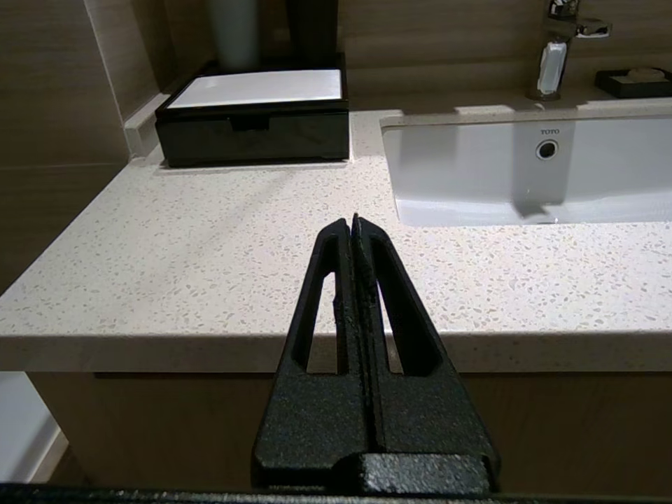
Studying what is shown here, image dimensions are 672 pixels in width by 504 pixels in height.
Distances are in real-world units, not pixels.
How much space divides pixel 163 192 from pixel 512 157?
1.613 ft

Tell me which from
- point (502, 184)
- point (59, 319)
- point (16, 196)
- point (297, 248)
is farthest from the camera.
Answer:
point (502, 184)

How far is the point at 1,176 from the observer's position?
1.895 ft

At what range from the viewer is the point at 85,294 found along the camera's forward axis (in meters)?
0.343

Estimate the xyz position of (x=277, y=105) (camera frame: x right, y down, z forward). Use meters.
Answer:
(-0.064, -0.160, 0.500)

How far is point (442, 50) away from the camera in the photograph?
0.724 m

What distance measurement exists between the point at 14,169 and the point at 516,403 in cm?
63.7

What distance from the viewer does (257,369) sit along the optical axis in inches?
12.65

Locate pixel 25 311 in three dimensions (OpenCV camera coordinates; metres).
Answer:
(-0.232, 0.045, 0.328)

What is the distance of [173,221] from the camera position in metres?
0.427

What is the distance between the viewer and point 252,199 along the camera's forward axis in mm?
459

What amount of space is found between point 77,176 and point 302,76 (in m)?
0.319

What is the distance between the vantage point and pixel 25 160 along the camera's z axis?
0.565 metres

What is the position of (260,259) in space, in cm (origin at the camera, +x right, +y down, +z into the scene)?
(-6.2, 0.6, 37.2)

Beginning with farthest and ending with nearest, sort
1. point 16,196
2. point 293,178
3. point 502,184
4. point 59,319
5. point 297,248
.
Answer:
point 502,184 > point 16,196 > point 293,178 > point 297,248 > point 59,319

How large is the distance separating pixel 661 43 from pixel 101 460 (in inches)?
37.05

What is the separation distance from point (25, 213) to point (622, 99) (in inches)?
33.83

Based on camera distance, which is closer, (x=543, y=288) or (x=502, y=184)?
(x=543, y=288)

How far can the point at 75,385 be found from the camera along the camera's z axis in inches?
14.46

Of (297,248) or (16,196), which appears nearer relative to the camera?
(297,248)

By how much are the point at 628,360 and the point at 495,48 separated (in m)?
0.567

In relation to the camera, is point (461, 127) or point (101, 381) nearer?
point (101, 381)

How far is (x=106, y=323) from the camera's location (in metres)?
0.316
